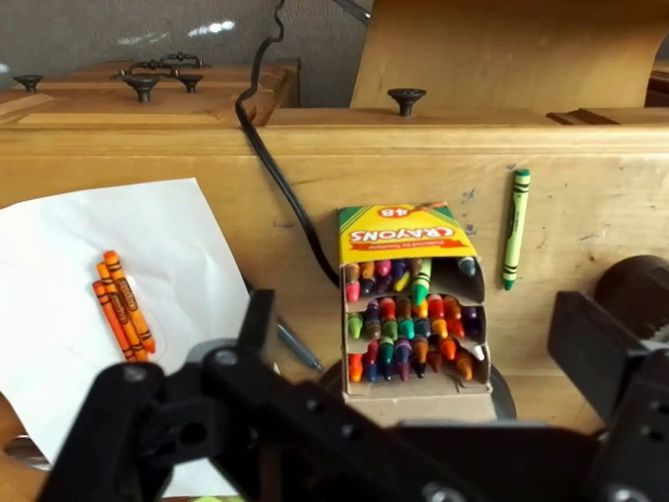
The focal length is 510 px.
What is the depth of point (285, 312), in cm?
38.8
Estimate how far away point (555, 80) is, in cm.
65.1
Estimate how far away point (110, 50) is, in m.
1.027
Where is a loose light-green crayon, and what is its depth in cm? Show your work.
Pixel: (516, 229)
Endpoints: (507, 290), (523, 168)
Size in the image = √((523 − 507)² + (290 − 168)²) = 123 px
Actual size ≈ 8.9 cm
Distance from the camera = focal length × actual size ÷ size in the image = 510 × 8.9 ÷ 123 = 36.9 cm
